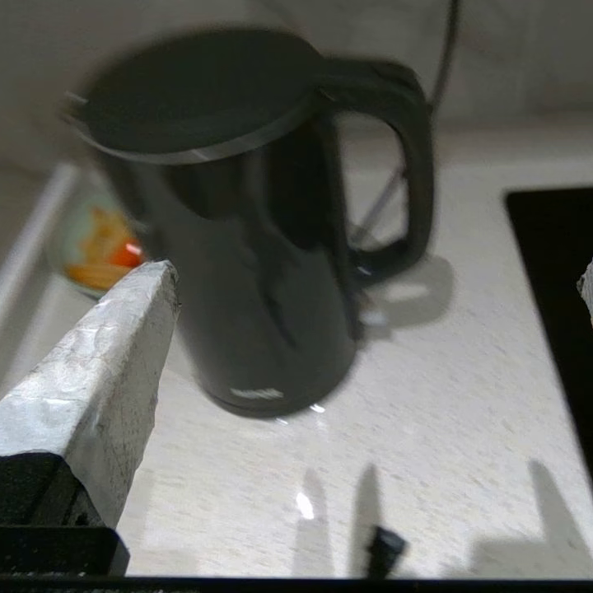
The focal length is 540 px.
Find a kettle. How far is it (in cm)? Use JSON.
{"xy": [203, 116], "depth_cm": 25.9}
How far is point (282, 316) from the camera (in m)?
0.342
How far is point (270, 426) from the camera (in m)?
0.415
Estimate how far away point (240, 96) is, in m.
0.267
